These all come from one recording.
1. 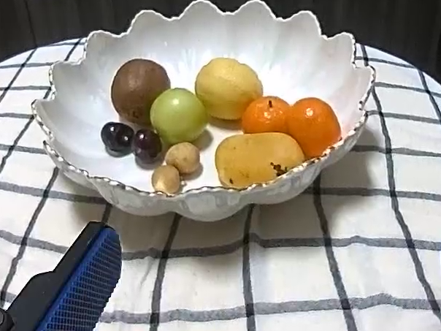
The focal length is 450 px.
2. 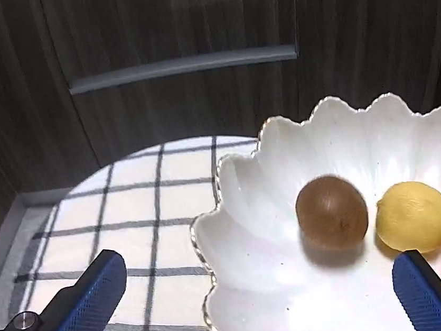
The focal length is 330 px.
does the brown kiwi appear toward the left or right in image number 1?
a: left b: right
a: left
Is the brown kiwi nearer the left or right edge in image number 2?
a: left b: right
b: right
